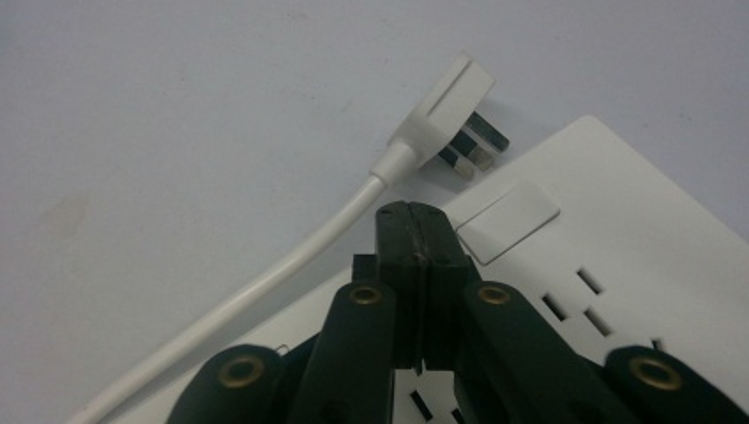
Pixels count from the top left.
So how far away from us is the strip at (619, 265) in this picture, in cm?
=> 10.6 centimeters
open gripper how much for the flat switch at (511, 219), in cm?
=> 1.3 centimeters
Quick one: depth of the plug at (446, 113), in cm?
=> 12.4 centimeters
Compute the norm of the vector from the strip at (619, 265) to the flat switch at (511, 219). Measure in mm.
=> 31 millimeters
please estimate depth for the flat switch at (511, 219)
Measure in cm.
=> 11.4 centimeters
